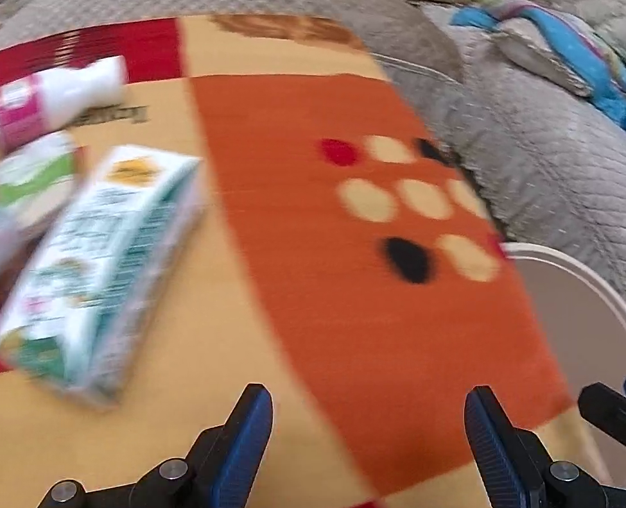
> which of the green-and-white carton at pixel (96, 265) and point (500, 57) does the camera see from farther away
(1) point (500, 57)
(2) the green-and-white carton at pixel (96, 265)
(1) point (500, 57)
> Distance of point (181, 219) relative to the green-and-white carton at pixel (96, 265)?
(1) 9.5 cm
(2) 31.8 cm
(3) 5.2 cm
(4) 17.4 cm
(3) 5.2 cm
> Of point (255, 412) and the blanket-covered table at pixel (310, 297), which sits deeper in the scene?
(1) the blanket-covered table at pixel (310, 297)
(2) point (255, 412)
(1) the blanket-covered table at pixel (310, 297)
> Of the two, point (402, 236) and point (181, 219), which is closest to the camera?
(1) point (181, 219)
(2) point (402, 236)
(1) point (181, 219)
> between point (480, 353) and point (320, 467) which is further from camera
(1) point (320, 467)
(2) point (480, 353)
(2) point (480, 353)
